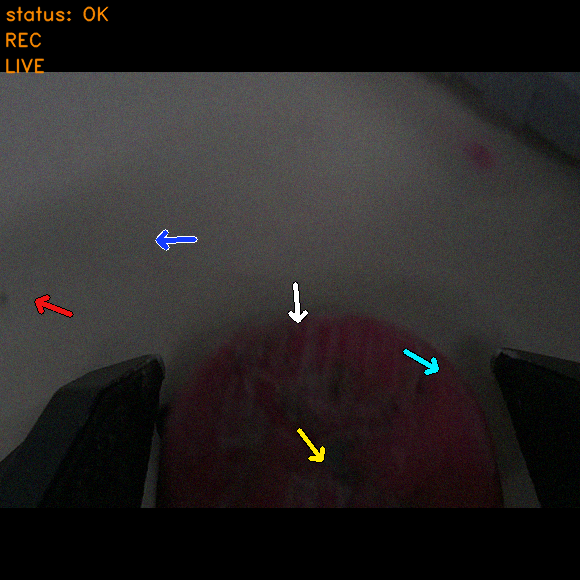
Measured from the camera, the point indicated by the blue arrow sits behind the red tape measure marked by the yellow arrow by 4 cm.
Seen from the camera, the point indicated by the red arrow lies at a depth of 11 cm.
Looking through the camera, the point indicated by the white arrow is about 9 cm away.
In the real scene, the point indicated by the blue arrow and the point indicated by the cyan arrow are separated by 7 cm, point to point.
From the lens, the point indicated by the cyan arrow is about 9 cm away.
